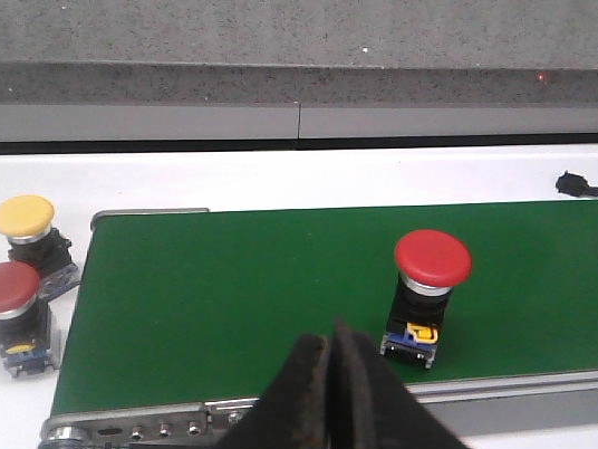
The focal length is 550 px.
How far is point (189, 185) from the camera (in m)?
0.514
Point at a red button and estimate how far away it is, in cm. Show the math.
Pixel: (432, 257)
Endpoints: (395, 258), (470, 258)
Size in pixels = 470 − 395 = 75 px
Actual size ≈ 3.9 cm
Distance from the camera = focal length × actual size ÷ size in pixels = 550 × 3.9 ÷ 75 = 28.6 cm
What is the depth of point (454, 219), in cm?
40.6
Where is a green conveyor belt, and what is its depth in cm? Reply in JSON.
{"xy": [196, 302], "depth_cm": 33.4}
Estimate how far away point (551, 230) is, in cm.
40.4
